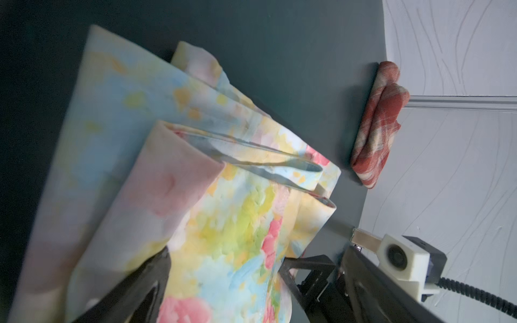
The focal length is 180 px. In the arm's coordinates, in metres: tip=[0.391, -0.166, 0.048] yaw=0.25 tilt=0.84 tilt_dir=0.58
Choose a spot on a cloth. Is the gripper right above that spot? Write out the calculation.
Cloth: at (223, 223)
Where the gripper would land: (223, 237)
Offset right in the image ≈ 0.000 m
Offset up in the image ≈ 0.009 m
Image right, in the arm's axes = (cos(yaw), sin(yaw)) = (cos(0.25), sin(0.25)) = (0.969, 0.247)
Image up, in the arm's axes = (-sin(yaw), cos(yaw)) = (-0.247, 0.969)
Move = offset right × image right + offset up × image up = 0.000 × (0.969, 0.247) + 0.009 × (-0.247, 0.969) = (-0.002, 0.009) m
Target = tip + move = (0.391, -0.166) + (-0.002, 0.009) = (0.389, -0.157) m
Distance to move = √((-0.002)² + 0.009²) = 0.009 m
Lined up (within 0.02 m)? 0.009 < 0.02, so yes
